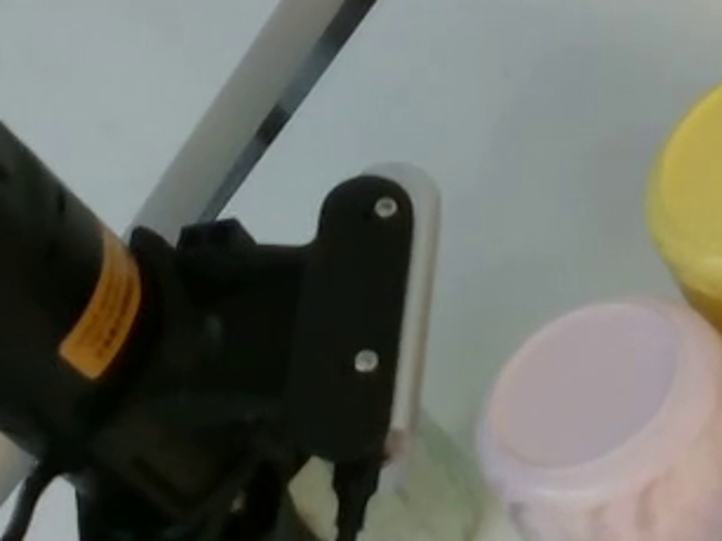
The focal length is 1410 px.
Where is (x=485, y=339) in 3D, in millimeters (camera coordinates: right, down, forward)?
(50, 28, 565)

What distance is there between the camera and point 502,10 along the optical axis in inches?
26.94

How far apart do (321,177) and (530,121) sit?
0.394 ft

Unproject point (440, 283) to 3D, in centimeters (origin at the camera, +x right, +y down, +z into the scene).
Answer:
(3.4, 0.5, 60.0)

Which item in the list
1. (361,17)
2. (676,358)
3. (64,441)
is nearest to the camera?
(676,358)

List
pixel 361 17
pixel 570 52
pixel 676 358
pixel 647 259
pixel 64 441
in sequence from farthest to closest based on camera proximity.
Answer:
pixel 361 17
pixel 570 52
pixel 647 259
pixel 64 441
pixel 676 358

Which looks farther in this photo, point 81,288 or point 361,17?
point 361,17

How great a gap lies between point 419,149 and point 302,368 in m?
0.326

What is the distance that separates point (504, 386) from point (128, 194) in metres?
0.483

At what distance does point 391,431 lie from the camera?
1.113ft

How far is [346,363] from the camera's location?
347 mm

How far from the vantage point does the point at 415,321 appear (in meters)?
0.351

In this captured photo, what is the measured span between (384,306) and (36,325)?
0.280ft

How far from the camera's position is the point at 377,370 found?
0.345m

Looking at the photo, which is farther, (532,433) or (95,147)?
(95,147)

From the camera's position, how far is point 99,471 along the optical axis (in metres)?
0.367

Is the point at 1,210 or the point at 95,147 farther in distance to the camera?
the point at 95,147

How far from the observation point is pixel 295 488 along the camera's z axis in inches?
16.20

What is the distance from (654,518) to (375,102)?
0.438m

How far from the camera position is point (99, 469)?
36.6 cm

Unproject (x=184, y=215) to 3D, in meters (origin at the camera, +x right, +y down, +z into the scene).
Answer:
(-0.096, -0.030, 0.767)

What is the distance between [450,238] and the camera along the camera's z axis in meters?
0.613

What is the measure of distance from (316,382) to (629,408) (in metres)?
0.083
